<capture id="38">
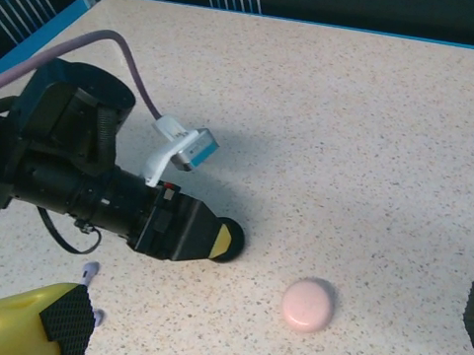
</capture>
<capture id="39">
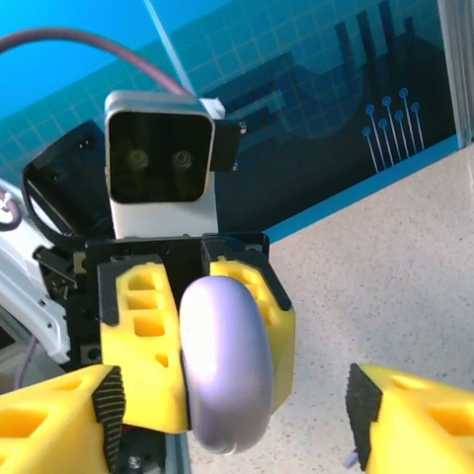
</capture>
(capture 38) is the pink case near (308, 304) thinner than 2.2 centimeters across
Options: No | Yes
No

